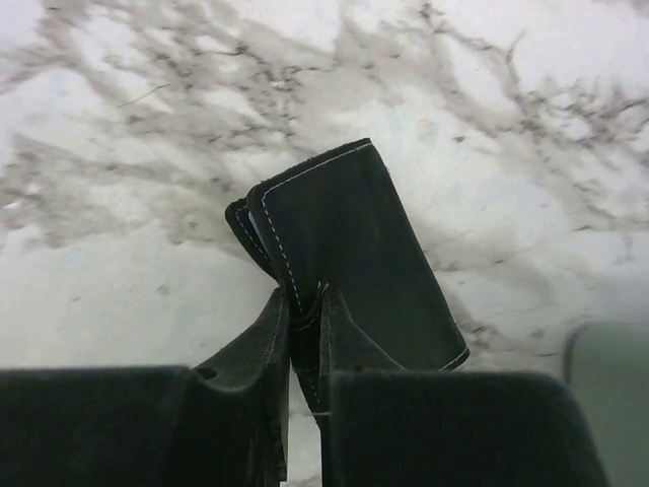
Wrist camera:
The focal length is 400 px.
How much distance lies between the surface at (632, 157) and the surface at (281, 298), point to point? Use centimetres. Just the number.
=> 20.8
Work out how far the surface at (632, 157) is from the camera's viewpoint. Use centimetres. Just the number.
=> 21.3
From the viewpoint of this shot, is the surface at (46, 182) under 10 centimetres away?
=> No.
